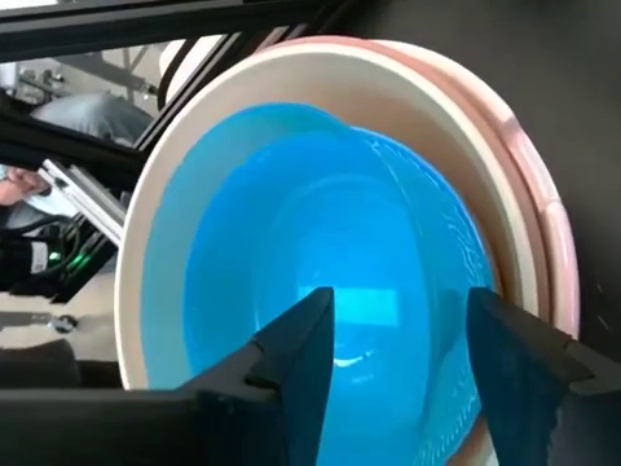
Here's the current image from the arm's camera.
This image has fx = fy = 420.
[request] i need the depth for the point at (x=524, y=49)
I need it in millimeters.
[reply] 226
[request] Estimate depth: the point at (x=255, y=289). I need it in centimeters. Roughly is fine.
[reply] 20
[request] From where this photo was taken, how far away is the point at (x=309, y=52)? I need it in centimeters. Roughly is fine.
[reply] 14
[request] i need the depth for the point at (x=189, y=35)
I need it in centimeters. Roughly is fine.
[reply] 29
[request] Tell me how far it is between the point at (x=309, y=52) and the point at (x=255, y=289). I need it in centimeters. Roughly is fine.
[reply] 11
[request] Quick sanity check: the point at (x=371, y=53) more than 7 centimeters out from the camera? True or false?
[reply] true
